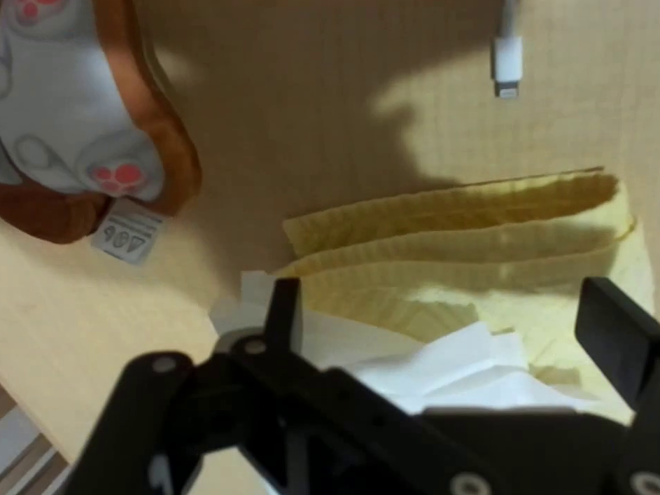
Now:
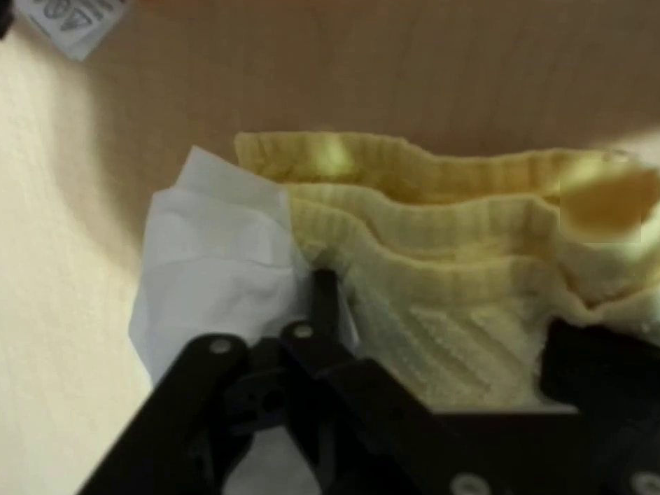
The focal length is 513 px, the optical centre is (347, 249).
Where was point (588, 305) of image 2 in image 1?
moved
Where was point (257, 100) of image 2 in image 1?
[273, 235]
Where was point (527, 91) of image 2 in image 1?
[428, 192]
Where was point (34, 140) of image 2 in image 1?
[120, 299]
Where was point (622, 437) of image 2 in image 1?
on the gripper
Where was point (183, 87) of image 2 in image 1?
[221, 240]
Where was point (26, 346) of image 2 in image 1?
hidden
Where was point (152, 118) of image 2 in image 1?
[205, 263]
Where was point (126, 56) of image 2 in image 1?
[174, 233]
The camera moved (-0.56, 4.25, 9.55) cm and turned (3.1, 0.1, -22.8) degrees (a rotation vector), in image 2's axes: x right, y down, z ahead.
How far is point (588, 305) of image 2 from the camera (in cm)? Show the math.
Match in image 1: it moved, so can't triangulate
Depth ≈ 13.3 cm
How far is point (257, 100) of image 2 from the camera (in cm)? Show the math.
Match in image 1: (273, 235)
Lens distortion: small
Without the rotation = (273, 235) rotated by (-3.1, -0.1, 22.8) degrees = (278, 234)
Disparity in y = 234 - 100 = 134 px
Pixels from centre = 234 - 249 = -15 px
Depth = (focal length × move down - pixels from centre × move ahead) / disparity = (513 × 4.25 - (-15) × 9.55) / 134 = (2180.25 - (-143.25)) / 134 = 2323.5 / 134 = 17.3 cm
